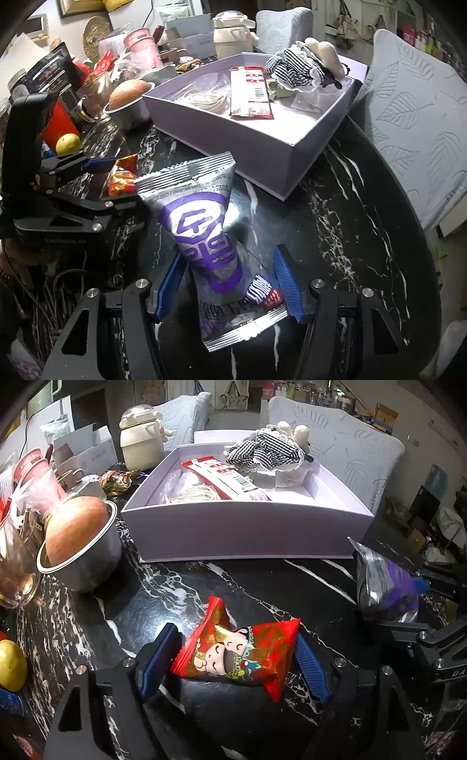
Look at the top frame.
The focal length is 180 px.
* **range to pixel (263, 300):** 9.5 cm
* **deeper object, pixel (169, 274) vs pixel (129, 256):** Pixel (129, 256)
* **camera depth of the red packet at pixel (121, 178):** 14.5 cm
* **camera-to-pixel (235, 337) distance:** 8.6 cm
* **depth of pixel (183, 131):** 18.8 cm
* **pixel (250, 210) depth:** 14.8 cm
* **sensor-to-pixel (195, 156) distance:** 19.3 cm
